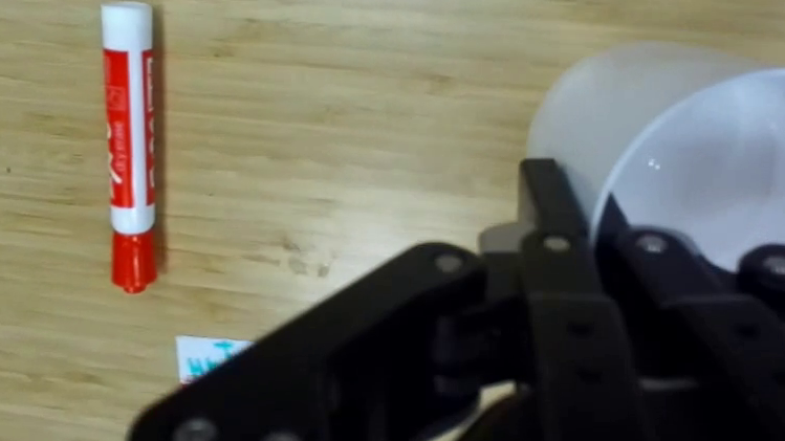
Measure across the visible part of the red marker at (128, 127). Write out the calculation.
Real size ≈ 12.3 cm
Endpoints: (126, 2), (131, 292)
Size in pixels = √((131 − 126)² + (292 − 2)²) = 290 px
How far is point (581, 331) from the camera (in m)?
0.10
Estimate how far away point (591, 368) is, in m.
0.09
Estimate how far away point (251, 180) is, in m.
0.32
